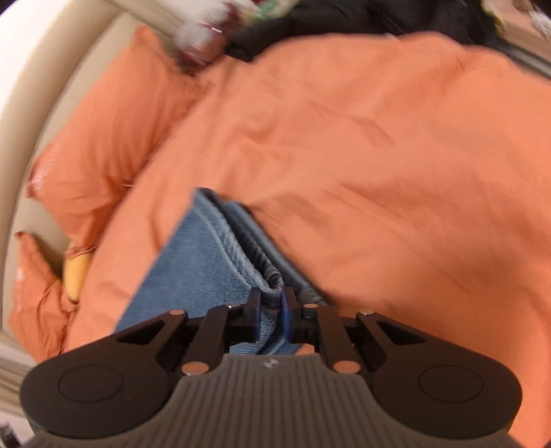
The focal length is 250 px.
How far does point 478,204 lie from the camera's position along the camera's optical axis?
0.118 meters

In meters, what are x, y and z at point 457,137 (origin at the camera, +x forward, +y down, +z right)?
(0.138, -0.067, 0.127)

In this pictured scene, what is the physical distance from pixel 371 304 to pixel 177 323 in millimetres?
114

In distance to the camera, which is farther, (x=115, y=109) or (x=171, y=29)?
(x=171, y=29)

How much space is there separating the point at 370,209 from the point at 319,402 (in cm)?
14.6

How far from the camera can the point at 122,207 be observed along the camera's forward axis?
0.578 m

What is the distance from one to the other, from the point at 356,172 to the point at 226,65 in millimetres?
473

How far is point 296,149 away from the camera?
238 mm

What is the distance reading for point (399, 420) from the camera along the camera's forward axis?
37 mm

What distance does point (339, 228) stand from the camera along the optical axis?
0.592 feet

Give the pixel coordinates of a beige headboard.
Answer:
(52, 103)

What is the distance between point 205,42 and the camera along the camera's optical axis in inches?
18.59

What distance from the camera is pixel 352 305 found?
0.154 meters

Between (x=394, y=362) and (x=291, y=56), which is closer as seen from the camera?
(x=394, y=362)

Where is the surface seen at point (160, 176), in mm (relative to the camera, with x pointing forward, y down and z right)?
(458, -109, -220)

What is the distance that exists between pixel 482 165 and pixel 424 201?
4.9cm

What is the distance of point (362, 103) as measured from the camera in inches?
8.06

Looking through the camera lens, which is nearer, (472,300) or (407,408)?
(407,408)

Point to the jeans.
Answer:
[206,262]
